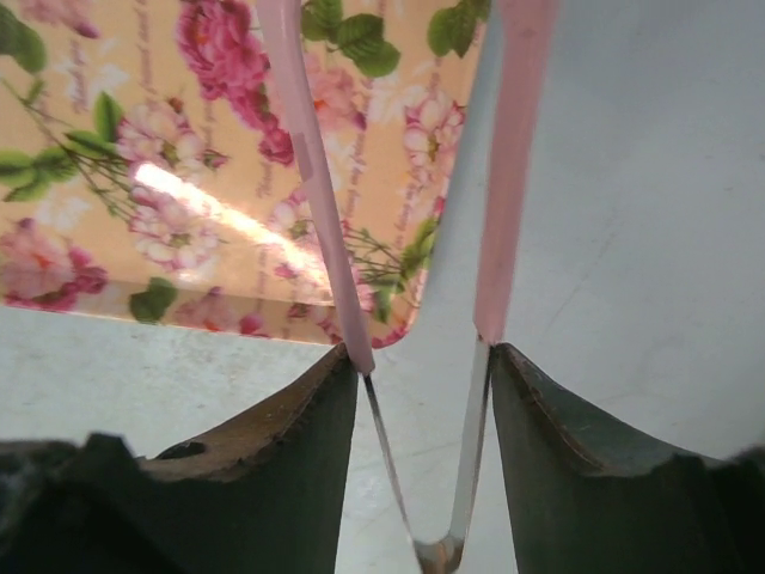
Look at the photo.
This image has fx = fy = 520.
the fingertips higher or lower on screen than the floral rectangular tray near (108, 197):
Lower.
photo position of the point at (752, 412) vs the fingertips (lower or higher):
Lower.
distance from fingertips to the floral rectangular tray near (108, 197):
6 inches.
